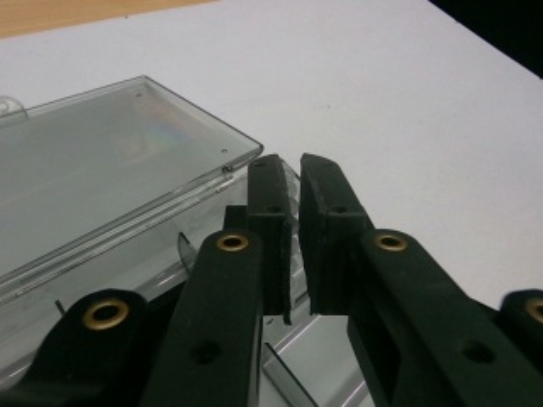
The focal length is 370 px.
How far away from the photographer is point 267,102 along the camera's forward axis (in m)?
0.289

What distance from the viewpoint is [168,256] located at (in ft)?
0.613

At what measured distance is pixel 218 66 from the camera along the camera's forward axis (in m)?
0.298

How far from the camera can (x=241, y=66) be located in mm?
306

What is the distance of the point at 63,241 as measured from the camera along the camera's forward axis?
18.3cm

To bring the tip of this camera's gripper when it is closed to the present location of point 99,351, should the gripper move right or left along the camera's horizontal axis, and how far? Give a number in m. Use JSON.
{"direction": "left", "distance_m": 0.028}

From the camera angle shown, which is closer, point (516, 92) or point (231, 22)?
point (231, 22)

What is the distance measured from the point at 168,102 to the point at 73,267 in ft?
0.507

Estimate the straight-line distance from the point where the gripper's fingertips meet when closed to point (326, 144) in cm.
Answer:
18.0

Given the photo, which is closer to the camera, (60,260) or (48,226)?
(60,260)

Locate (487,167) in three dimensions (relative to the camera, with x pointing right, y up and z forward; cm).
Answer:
(18.6, 3.1, 31.8)

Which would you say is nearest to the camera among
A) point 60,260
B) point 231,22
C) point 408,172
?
point 60,260

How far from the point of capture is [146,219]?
0.509ft

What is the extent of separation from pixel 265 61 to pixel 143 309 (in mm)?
294

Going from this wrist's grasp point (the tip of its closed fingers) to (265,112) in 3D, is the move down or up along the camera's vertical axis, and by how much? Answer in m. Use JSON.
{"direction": "up", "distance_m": 0.065}

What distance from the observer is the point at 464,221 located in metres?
0.272

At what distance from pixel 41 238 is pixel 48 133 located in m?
0.072

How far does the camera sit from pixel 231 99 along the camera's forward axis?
28.0cm

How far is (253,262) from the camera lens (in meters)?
0.072

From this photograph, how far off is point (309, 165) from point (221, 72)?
214mm

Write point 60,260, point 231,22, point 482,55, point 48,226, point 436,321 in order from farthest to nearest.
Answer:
1. point 482,55
2. point 231,22
3. point 48,226
4. point 60,260
5. point 436,321

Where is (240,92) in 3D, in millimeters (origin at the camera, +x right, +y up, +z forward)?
(-25, 87, 287)

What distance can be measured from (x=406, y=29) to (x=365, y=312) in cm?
44.3

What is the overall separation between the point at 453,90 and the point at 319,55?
14.6cm

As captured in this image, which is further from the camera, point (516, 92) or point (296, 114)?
point (516, 92)

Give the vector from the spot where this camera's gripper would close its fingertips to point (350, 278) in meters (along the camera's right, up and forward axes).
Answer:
(0.016, -0.022, -0.022)

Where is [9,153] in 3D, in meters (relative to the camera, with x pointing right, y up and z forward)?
(-0.147, 0.028, 0.203)
